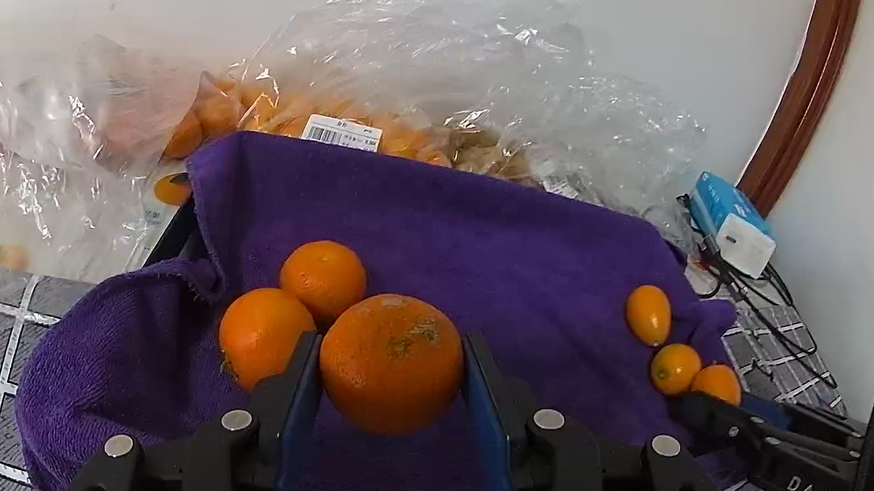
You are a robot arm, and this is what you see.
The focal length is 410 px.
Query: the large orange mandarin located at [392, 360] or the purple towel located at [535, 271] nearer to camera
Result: the large orange mandarin
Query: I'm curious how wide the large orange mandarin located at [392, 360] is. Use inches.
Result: 1.5 inches
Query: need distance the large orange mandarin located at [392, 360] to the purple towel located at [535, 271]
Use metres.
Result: 0.187 metres
